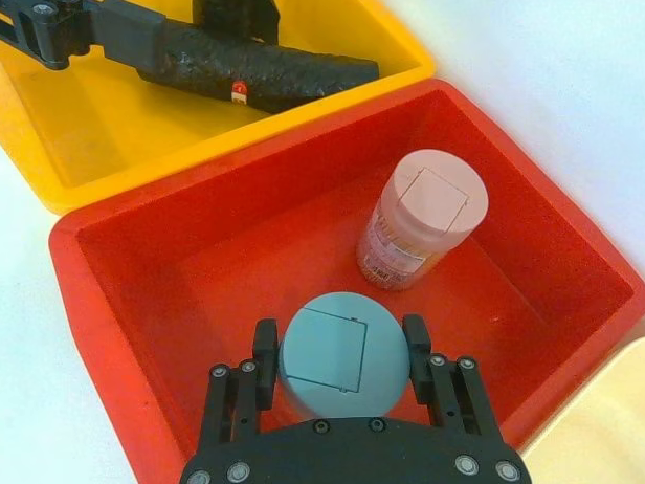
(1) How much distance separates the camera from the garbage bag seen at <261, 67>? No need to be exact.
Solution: Approximately 11 inches.
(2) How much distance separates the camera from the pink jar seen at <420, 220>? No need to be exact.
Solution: Approximately 8 inches.
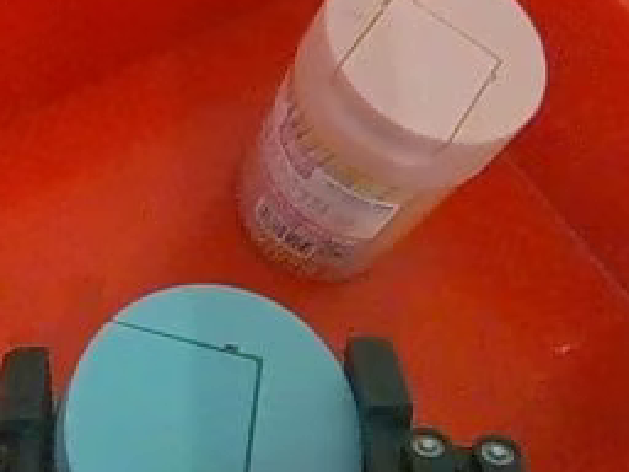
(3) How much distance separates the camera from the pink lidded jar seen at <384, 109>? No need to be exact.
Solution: Approximately 8 inches.
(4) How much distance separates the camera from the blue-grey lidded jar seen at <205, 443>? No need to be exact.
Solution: Approximately 6 inches.
